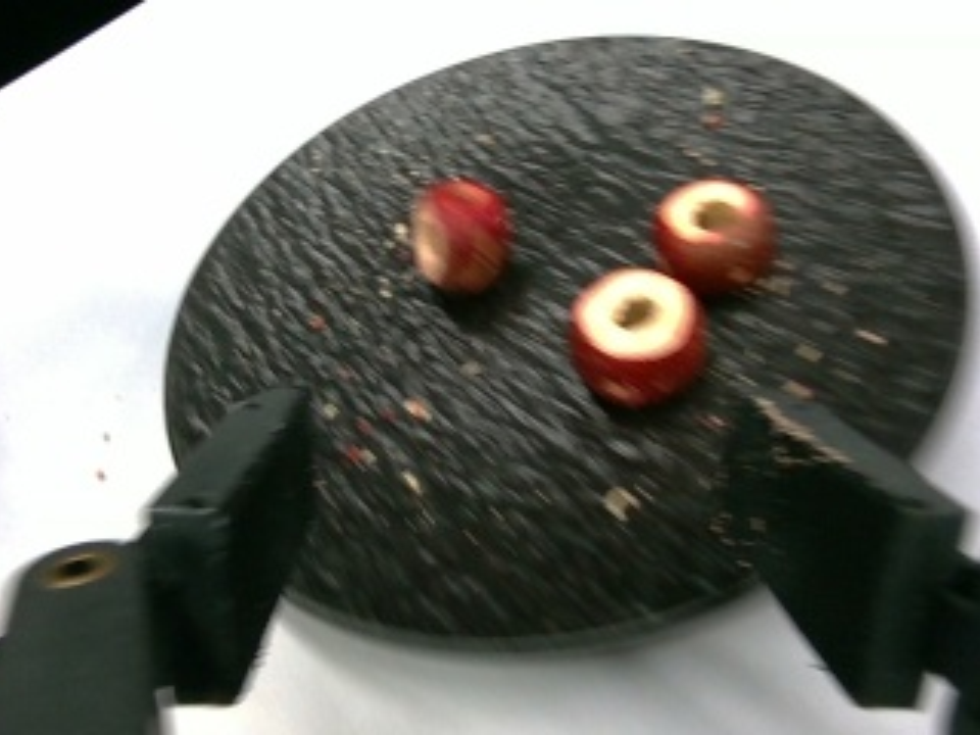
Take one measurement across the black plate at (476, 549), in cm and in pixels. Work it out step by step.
Physical size ≈ 18.6 cm
Edges: (310, 541), (852, 97)
Size in pixels = √((852 - 310)² + (541 - 97)²) = 701 px
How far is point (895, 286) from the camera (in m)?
0.148
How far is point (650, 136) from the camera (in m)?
0.209
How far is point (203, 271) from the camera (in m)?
0.213
